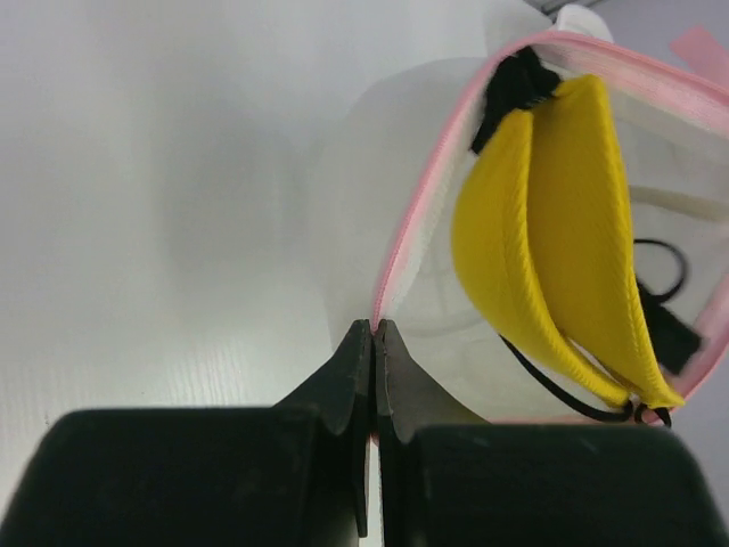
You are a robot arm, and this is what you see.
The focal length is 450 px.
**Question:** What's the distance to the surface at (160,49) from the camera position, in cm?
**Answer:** Roughly 28.2cm from the viewpoint.

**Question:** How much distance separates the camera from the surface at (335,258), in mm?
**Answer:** The surface at (335,258) sits about 367mm away.

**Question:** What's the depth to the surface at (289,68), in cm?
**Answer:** The depth is 35.2cm.

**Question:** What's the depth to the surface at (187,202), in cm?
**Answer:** About 28.7cm.

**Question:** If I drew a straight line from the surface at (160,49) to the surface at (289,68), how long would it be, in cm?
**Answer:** Close to 10.2cm.

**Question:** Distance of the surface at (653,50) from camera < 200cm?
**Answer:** Yep.

